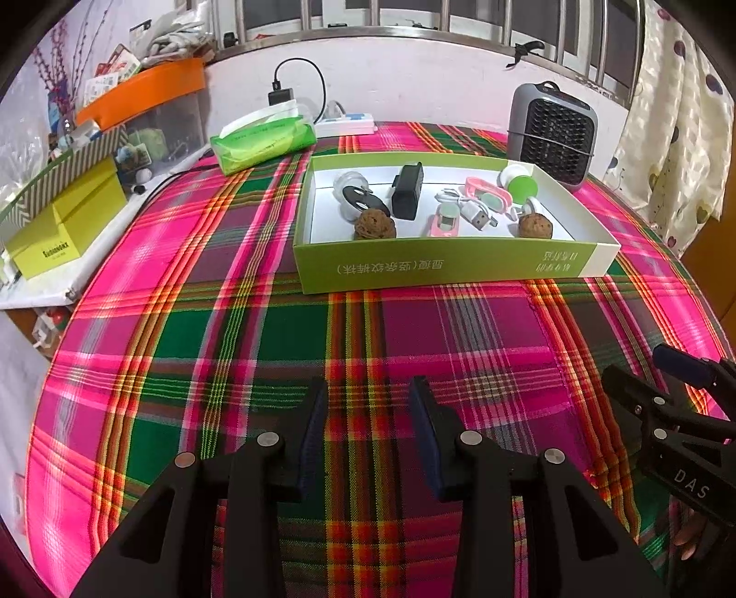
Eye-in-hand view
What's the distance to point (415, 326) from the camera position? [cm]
15.1
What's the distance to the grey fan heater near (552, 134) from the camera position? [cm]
23.0
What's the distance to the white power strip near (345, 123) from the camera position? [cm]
38.2
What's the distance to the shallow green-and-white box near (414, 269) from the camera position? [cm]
15.6
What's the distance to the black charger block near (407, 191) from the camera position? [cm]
19.8
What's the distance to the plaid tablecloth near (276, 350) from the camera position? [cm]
14.3
